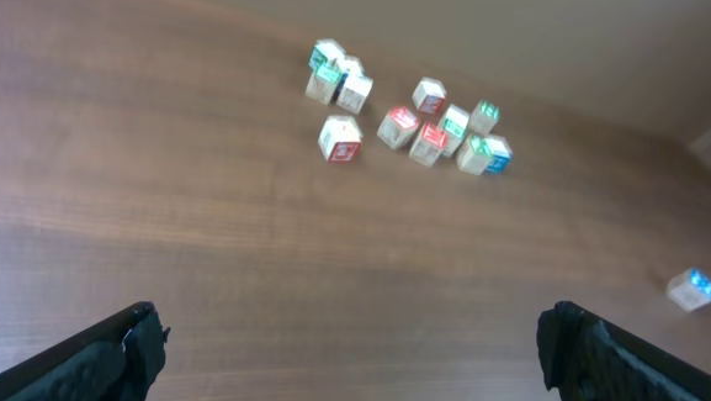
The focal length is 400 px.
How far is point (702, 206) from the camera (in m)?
0.71
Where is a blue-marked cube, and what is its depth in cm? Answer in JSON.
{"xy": [691, 290], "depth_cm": 46.0}
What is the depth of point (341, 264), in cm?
33.0
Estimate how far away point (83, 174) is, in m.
0.30
